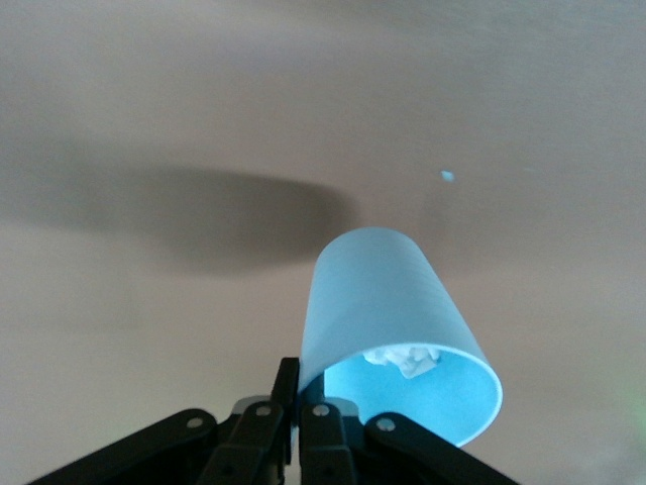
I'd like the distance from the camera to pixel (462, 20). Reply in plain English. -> From the viewpoint of this photo, pixel (462, 20) is 17.1 centimetres away.
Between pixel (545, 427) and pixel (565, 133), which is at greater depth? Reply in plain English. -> Checking pixel (545, 427) against pixel (565, 133), the farther from the camera turns out to be pixel (545, 427).
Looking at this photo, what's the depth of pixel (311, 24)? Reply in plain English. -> The distance from the camera to pixel (311, 24) comes out to 16.6 centimetres.
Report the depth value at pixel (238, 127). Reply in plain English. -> The distance from the camera to pixel (238, 127) is 19.2 centimetres.
